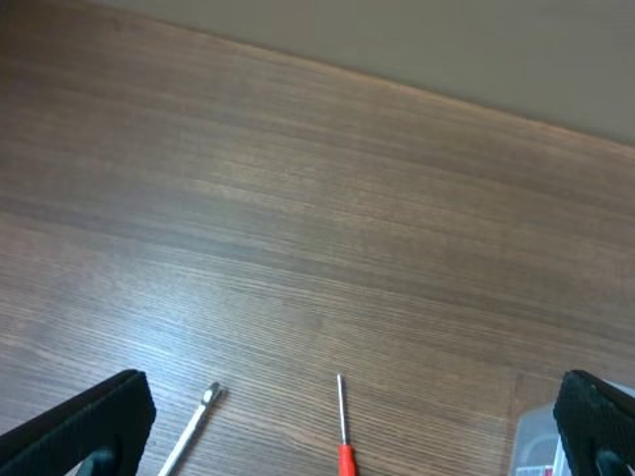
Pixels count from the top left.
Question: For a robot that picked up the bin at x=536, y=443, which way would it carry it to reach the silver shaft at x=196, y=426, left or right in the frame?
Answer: left

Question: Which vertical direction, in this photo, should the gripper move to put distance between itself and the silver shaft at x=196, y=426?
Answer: up

